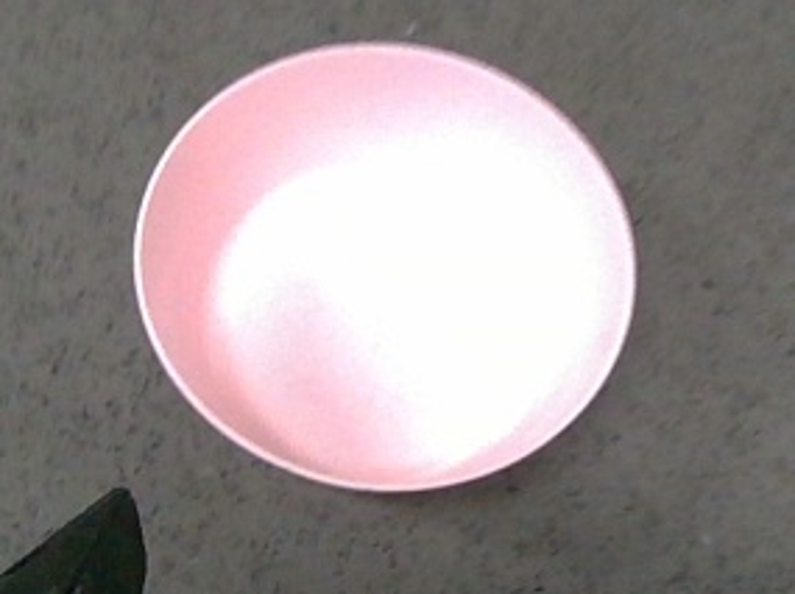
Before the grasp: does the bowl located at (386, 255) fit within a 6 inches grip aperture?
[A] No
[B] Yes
B

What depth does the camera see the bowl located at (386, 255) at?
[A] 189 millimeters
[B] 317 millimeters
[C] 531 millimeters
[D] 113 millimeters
B

